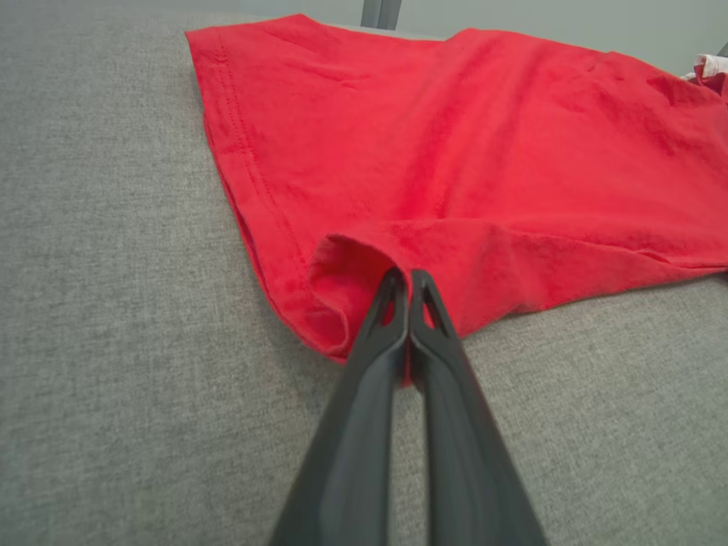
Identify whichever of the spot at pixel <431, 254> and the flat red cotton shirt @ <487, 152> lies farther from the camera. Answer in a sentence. From the camera's viewpoint, the farther of the spot at pixel <431, 254> and the flat red cotton shirt @ <487, 152> is the flat red cotton shirt @ <487, 152>.
